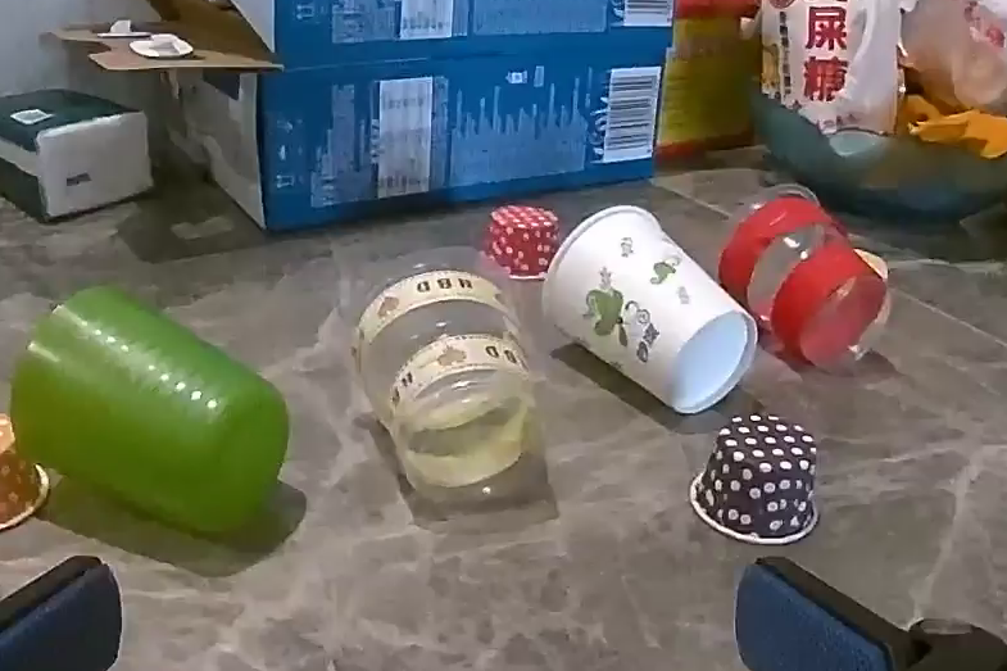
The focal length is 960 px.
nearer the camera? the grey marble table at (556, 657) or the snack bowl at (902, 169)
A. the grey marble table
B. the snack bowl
A

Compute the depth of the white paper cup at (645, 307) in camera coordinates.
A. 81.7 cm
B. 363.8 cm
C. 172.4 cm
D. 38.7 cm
D

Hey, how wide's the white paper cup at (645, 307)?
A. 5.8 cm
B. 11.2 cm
A

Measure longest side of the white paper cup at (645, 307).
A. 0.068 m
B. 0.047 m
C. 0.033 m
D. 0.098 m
D

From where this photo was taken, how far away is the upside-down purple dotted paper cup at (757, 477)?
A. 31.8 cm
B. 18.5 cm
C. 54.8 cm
A

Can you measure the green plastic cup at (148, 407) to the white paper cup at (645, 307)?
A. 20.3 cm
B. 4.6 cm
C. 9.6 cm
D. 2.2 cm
A

